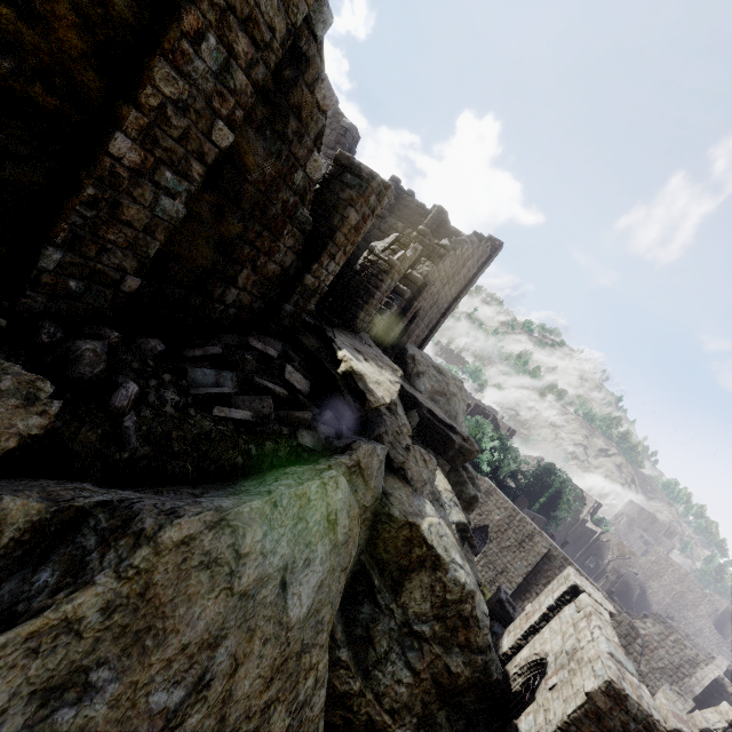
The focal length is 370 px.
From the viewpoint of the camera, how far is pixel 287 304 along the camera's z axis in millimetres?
9648

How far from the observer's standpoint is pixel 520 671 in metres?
11.9

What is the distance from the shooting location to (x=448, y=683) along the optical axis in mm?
8531

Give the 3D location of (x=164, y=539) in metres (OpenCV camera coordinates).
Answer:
(-2.06, 1.77, 3.73)

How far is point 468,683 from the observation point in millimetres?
8977

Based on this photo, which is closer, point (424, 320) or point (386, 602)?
point (386, 602)

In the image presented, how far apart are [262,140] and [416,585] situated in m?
10.1

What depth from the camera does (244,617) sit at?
4.71m

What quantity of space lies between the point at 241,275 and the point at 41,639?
665 centimetres

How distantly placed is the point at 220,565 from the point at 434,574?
21.3ft

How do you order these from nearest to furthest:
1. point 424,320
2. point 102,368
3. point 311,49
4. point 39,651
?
point 39,651
point 102,368
point 311,49
point 424,320

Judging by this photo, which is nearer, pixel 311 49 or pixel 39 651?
pixel 39 651

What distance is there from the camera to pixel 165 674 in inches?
149

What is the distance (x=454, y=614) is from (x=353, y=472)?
4.59m

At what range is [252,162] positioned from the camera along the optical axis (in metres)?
6.44

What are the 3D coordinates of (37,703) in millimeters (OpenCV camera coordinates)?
(-2699, 2774, 3004)

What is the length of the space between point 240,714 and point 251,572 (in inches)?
81.2

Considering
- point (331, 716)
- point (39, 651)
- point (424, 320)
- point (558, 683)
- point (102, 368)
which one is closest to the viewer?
point (39, 651)

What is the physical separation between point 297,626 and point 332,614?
1111 millimetres

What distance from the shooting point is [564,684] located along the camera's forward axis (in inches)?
349

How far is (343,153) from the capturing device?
9438 millimetres

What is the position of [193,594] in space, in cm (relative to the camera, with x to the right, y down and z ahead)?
(-190, 252, 405)

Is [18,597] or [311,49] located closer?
[18,597]
